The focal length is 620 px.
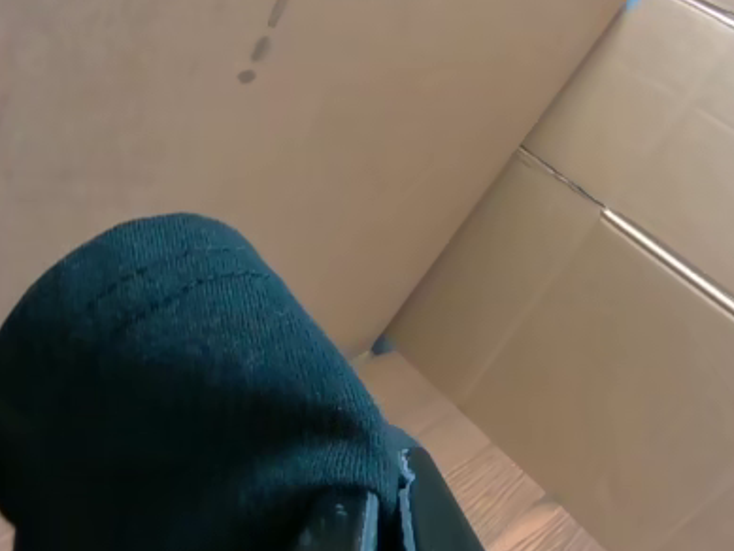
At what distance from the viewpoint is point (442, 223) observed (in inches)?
38.89

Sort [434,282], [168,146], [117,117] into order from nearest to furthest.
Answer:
[117,117]
[168,146]
[434,282]

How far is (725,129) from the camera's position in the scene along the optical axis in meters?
0.823

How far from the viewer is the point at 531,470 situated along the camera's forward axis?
3.620 ft

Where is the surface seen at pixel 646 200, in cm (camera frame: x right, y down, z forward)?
(42.2, -11.3, 90.4)

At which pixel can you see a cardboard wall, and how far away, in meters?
(691, 327), 0.893 meters

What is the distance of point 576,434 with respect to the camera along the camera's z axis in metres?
1.036

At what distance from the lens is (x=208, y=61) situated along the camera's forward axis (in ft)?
1.447

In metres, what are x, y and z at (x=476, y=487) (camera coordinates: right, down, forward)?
(0.182, 0.350, 1.019)

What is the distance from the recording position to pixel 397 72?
0.609 metres

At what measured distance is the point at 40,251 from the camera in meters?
0.462

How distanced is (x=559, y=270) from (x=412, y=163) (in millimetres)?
380

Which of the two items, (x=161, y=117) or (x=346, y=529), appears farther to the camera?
(x=161, y=117)

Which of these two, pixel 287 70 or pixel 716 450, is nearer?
pixel 287 70

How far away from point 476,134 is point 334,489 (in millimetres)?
813

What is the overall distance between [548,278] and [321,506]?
1001mm

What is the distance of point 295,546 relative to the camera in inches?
2.50

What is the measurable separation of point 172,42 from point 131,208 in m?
0.144
